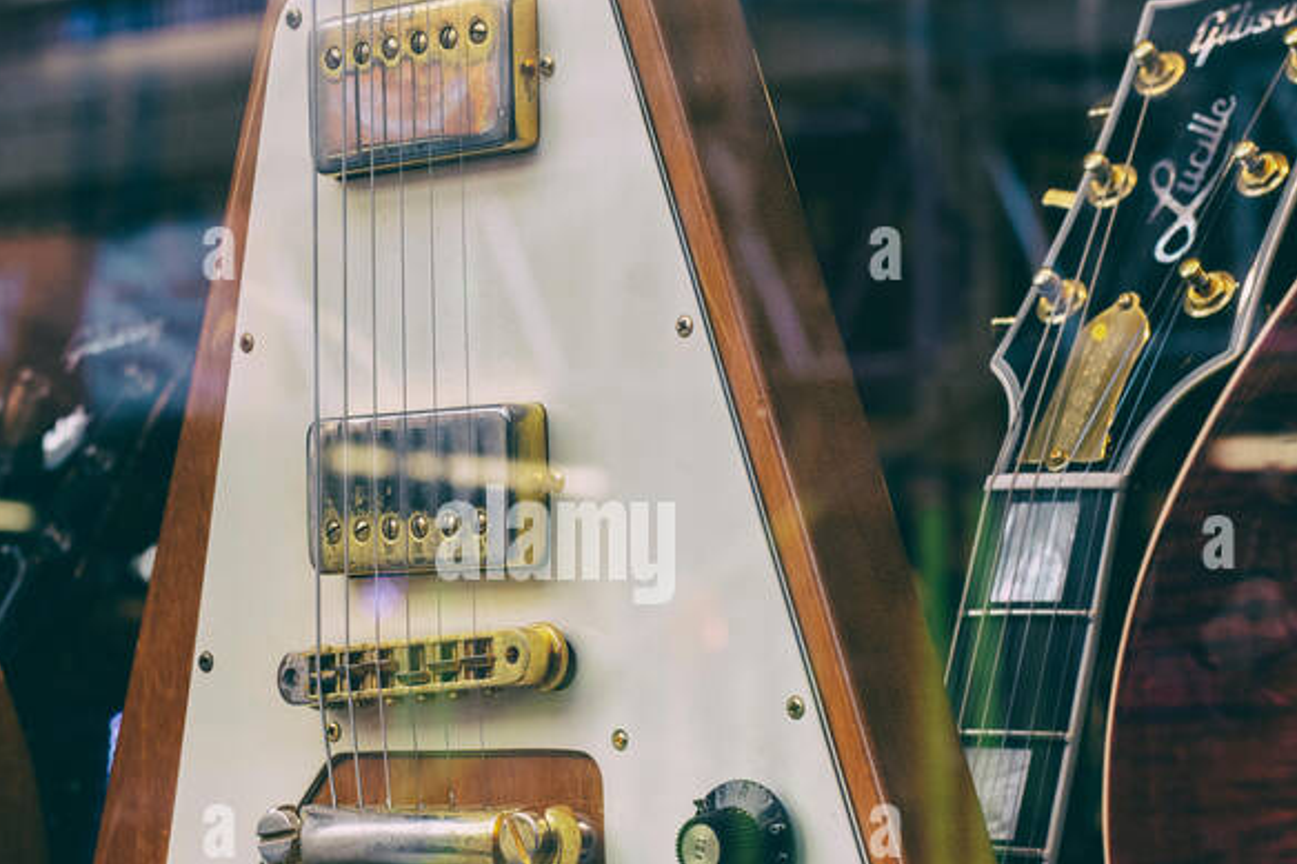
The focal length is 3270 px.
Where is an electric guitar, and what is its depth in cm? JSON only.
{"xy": [551, 767], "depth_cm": 88.8}
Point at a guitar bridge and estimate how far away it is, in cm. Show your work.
Location: (423, 842)
Opposite edges: (256, 842), (594, 845)
Apparent span = √((594 - 256)² + (845 - 842)²) = 338 px
Physical span ≈ 9.1 cm
Depth = focal length · physical span / apparent span = 3270 · 9.1 / 338 = 88.0 cm
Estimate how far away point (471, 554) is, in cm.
89.6
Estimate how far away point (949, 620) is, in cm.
85.8
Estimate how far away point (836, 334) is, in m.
0.881
